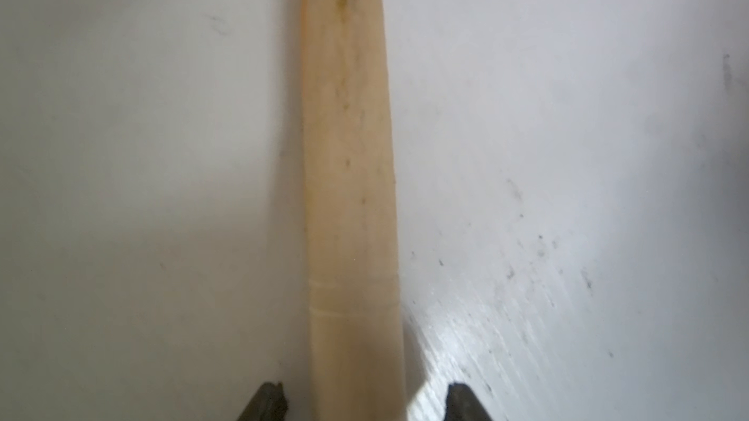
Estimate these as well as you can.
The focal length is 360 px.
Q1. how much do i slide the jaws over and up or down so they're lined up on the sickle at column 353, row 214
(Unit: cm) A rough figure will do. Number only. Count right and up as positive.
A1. (0, 5)

